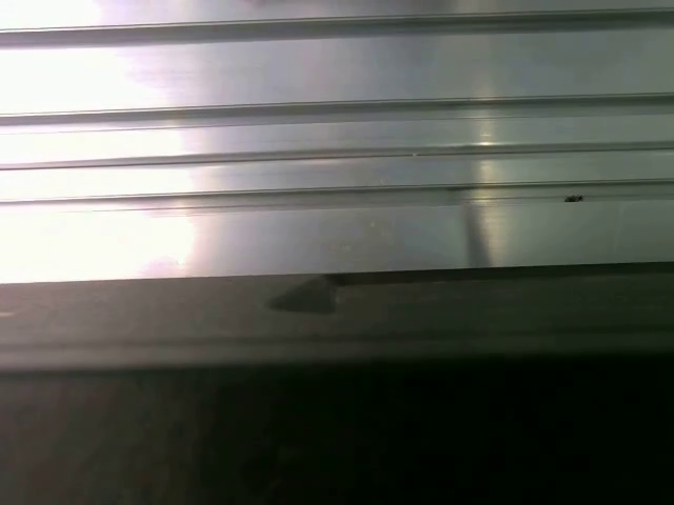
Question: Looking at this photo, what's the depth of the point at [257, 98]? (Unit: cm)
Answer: Approx. 19.6 cm.

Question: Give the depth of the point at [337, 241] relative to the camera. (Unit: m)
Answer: Approx. 0.214 m.

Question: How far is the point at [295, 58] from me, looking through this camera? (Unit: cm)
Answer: Approx. 19.4 cm.

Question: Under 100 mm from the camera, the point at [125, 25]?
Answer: No.

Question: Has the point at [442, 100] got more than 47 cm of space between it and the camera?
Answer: No.

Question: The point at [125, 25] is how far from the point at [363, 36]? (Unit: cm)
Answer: Approx. 11.1 cm.

